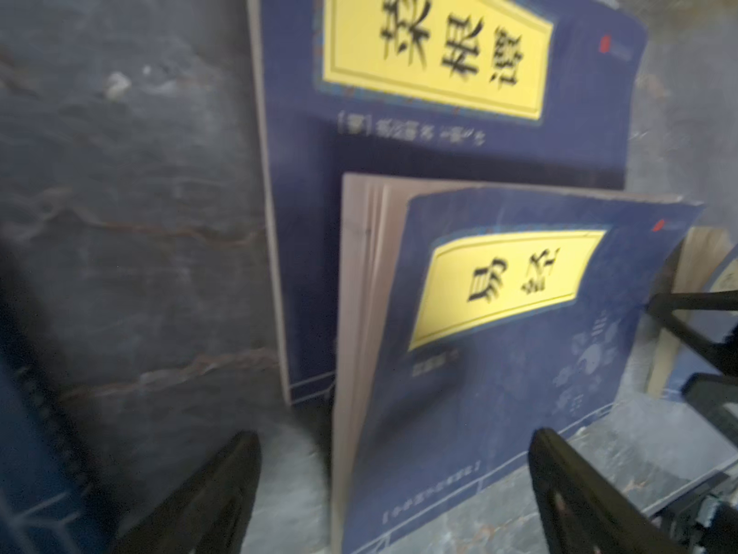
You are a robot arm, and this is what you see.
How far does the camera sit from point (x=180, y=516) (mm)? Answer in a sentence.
Point (x=180, y=516) sits about 69mm away.
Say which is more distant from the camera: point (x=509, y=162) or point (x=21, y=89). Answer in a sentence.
I think point (x=509, y=162).
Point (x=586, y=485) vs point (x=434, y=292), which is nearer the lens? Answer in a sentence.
The nearer one is point (x=586, y=485).
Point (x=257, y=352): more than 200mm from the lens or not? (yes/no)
no
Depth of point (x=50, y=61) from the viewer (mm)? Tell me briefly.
Maybe 70mm.
